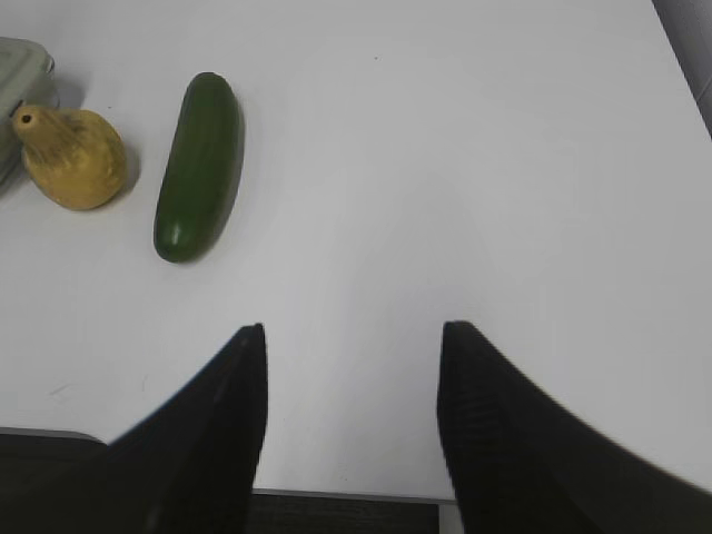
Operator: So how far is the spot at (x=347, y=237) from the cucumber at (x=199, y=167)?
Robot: 119 millimetres
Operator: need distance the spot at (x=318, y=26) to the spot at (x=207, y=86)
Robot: 159 millimetres
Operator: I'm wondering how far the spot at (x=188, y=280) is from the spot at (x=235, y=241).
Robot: 44 millimetres
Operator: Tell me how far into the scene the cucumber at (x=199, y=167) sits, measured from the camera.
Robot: 399 millimetres
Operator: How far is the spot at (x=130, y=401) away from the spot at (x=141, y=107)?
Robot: 266 millimetres
